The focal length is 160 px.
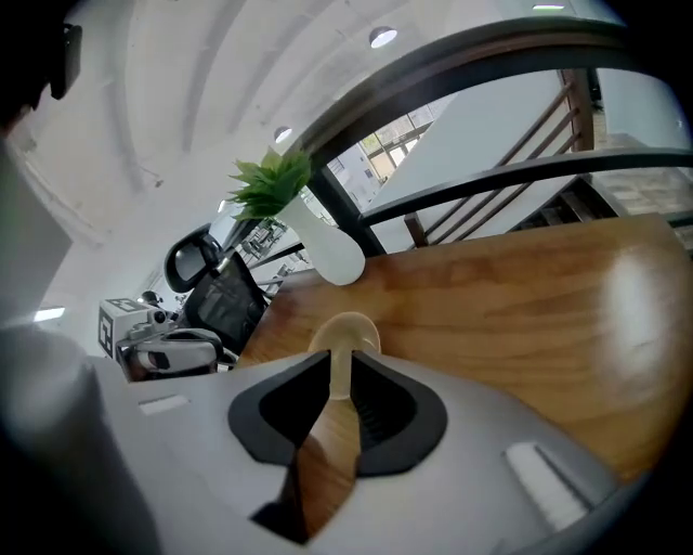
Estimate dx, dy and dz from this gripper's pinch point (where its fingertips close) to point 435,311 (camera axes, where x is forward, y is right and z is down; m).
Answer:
(0.102, 0.140, 0.001)

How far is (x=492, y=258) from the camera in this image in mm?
195

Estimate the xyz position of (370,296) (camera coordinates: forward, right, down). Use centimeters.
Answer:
(30.4, 5.6, 4.4)

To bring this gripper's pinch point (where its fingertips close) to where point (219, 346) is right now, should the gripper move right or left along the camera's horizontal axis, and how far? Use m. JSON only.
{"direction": "left", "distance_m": 0.128}

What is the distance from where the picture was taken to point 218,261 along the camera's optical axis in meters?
0.597

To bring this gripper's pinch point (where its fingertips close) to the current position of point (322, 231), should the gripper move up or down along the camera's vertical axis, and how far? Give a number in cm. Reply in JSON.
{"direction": "up", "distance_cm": 13.3}

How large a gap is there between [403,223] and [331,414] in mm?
2300

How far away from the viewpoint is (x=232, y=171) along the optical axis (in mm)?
3786

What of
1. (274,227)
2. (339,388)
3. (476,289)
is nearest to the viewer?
(476,289)

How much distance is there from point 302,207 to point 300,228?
0.039 metres

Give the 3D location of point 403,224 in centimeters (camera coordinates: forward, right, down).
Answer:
(213.9, 86.1, -67.2)

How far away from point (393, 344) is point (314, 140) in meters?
0.382

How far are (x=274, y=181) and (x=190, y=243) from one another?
0.543 meters

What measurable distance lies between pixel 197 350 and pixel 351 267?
0.288 metres

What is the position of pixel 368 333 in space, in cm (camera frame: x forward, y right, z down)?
(23.0, 4.0, 8.8)

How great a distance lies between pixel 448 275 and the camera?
0.229 metres

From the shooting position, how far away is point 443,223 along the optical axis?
1.756 m

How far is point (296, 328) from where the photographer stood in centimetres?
37.8

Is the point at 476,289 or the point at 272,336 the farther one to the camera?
the point at 272,336

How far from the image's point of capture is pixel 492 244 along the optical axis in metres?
0.207

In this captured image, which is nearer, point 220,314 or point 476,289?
point 476,289

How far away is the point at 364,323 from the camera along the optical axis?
234mm

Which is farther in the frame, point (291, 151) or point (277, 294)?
point (277, 294)

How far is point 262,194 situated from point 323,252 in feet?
0.497

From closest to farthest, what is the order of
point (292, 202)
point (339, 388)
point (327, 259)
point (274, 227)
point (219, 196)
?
1. point (339, 388)
2. point (292, 202)
3. point (327, 259)
4. point (219, 196)
5. point (274, 227)

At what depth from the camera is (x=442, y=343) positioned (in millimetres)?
177

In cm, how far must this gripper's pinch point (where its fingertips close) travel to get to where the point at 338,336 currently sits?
15.5
